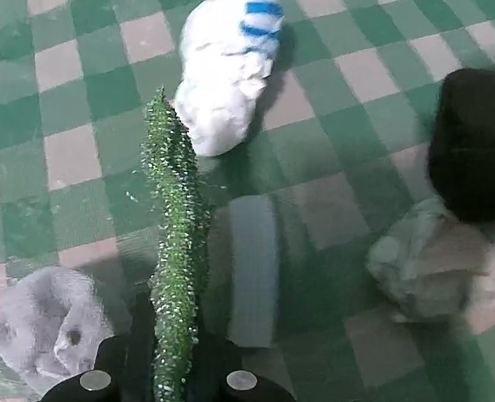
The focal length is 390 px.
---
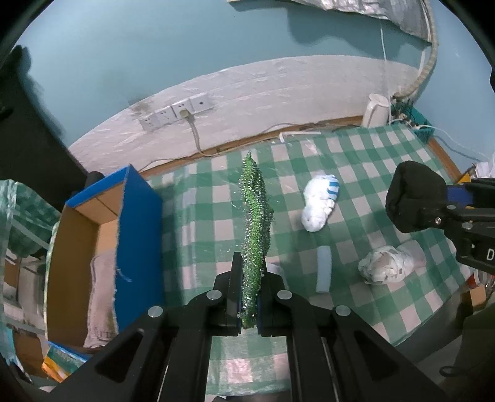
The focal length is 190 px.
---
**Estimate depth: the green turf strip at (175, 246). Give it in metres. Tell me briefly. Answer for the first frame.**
It's roughly 0.098 m from the lens.

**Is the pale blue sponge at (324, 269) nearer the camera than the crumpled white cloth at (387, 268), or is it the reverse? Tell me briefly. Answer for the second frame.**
The crumpled white cloth is closer.

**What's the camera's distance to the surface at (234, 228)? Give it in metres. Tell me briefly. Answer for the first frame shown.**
I'd estimate 0.177 m.

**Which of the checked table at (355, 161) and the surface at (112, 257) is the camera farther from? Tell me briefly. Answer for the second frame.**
I think the checked table at (355, 161).

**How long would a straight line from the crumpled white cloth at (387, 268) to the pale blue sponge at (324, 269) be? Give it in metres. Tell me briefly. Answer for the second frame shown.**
They're about 0.089 m apart.

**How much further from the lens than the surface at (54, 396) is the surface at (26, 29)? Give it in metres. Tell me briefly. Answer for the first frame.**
Approximately 0.152 m.

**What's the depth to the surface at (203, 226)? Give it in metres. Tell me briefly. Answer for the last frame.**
It's roughly 0.294 m from the lens.

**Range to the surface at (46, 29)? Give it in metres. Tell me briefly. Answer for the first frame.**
Roughly 0.221 m.

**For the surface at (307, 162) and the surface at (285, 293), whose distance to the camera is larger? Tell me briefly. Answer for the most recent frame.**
The more distant is the surface at (307, 162).

